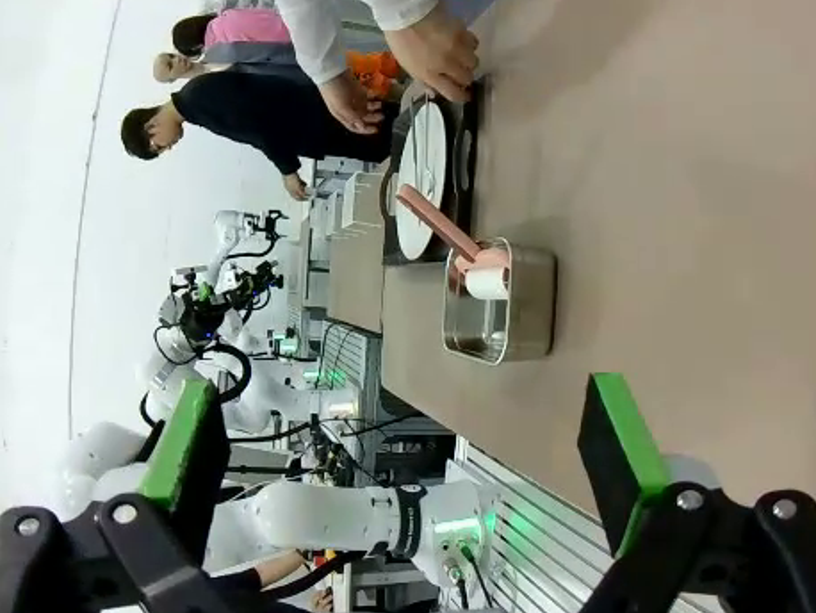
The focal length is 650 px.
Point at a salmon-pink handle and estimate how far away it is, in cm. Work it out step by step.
Location: (455, 237)
Endpoints: (399, 188), (475, 255)
Size in the image = √((475 - 399)² + (255 - 188)²) = 101 px
Actual size ≈ 10.6 cm
Distance = focal length · actual size / size in the image = 650 · 10.6 / 101 = 68.2 cm
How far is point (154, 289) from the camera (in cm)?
467.9
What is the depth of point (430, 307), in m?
1.006
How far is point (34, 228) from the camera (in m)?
4.442
